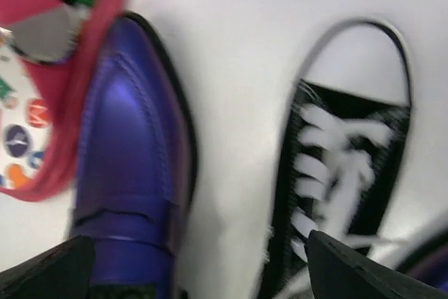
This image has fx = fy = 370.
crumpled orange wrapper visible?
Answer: no
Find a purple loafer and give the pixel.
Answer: (130,182)
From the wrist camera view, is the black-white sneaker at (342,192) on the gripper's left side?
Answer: no
